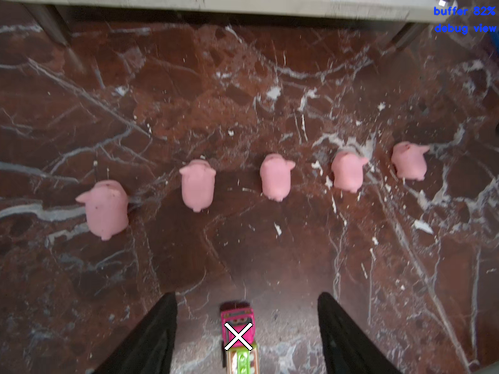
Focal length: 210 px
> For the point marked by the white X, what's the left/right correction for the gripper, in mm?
left: 8
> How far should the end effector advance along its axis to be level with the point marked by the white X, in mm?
39
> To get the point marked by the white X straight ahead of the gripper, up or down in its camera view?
down
